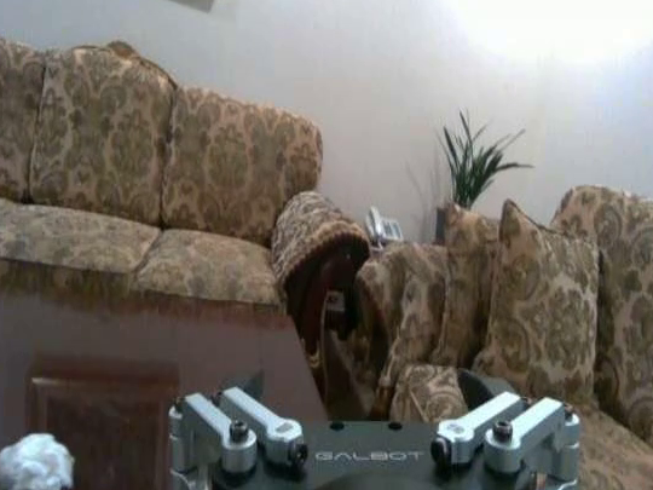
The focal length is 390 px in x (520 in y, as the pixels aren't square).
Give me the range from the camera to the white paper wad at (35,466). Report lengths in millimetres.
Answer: 465 millimetres
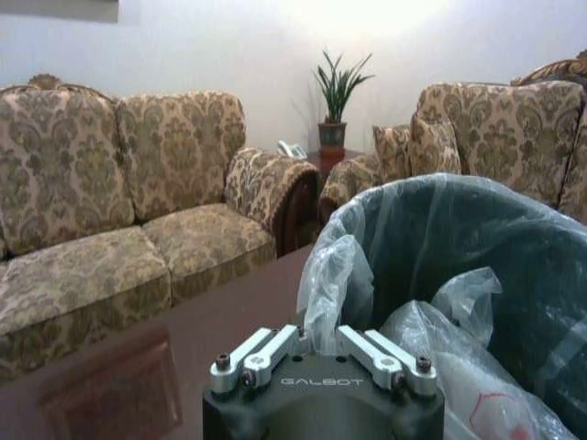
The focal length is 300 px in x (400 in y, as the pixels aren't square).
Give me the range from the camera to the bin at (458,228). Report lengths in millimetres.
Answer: 272 millimetres
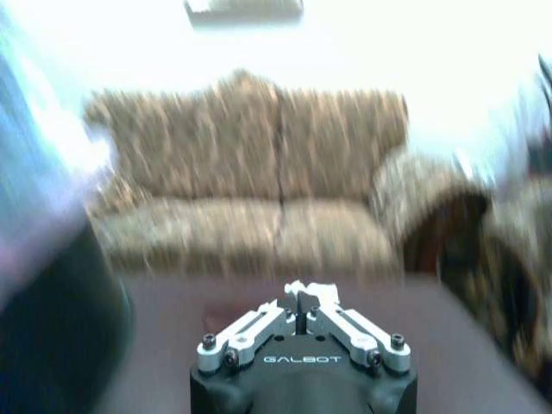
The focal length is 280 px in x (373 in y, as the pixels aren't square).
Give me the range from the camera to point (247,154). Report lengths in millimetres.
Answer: 1740 millimetres
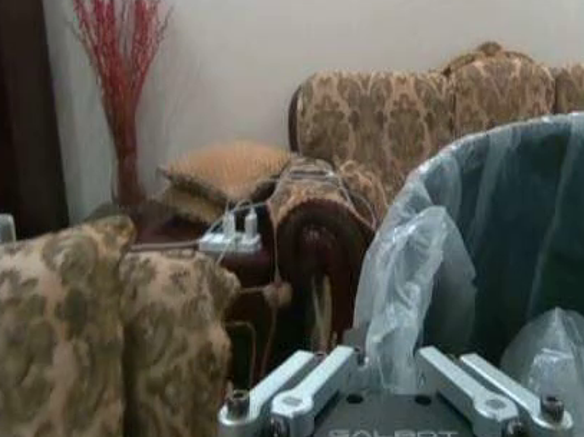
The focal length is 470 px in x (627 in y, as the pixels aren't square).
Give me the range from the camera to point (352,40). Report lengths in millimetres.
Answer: 2404 millimetres
